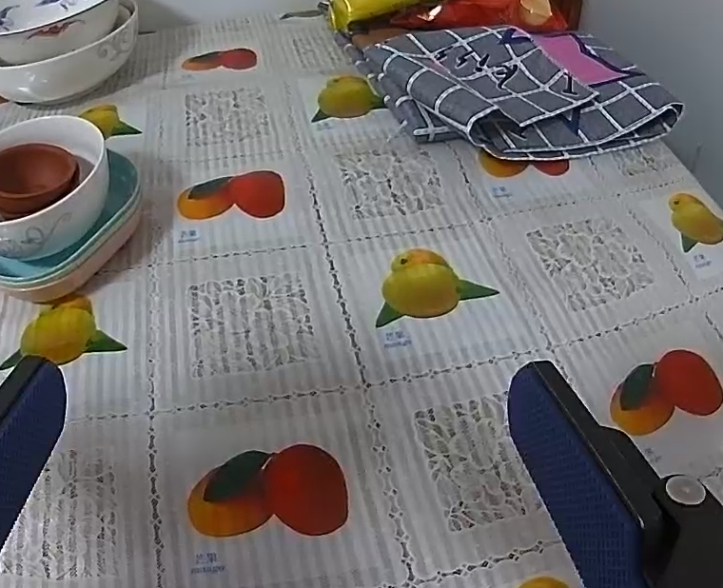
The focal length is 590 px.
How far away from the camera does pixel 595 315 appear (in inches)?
14.77

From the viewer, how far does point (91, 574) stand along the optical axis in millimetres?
253

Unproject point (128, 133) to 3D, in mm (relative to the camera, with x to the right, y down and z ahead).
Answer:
(-211, -143, 488)

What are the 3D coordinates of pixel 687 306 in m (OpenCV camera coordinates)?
(0.233, 0.017, 0.373)

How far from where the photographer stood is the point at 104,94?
53.8cm

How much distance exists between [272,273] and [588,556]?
1.069ft

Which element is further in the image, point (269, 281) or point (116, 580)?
point (269, 281)

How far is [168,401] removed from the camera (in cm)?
32.4

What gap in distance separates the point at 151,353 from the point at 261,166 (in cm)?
19.4

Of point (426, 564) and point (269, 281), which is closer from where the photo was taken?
point (426, 564)

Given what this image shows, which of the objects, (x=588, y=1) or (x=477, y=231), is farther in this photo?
(x=588, y=1)

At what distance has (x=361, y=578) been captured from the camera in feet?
0.875

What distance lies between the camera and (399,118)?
0.510 m

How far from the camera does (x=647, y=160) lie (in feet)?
1.586

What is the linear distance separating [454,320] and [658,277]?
162 millimetres

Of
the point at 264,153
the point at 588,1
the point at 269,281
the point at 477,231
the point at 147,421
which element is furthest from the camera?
the point at 588,1

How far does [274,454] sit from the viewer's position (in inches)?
12.12

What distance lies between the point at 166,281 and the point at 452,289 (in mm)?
193

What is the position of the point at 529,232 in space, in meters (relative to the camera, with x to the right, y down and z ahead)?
(0.126, -0.043, 0.424)

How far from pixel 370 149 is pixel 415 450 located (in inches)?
10.60

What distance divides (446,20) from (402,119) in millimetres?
192

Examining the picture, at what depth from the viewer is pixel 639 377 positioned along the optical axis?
0.343 m

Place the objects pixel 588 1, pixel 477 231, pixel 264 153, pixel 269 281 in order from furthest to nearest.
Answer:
1. pixel 588 1
2. pixel 264 153
3. pixel 477 231
4. pixel 269 281
